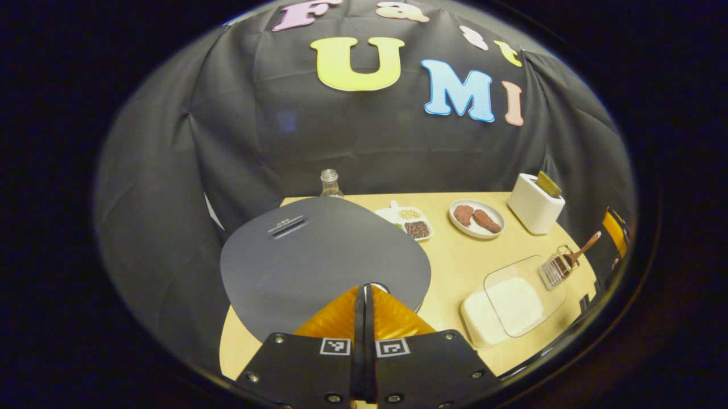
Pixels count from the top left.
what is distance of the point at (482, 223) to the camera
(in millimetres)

It's 525 mm away.

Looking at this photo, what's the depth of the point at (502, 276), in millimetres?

I'd estimate 338 mm.

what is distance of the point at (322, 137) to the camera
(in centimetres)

Depth: 60.4 cm.

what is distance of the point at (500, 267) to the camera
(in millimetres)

About 377 mm from the camera.

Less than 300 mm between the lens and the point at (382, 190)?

No.

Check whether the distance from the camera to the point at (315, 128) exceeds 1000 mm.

No.

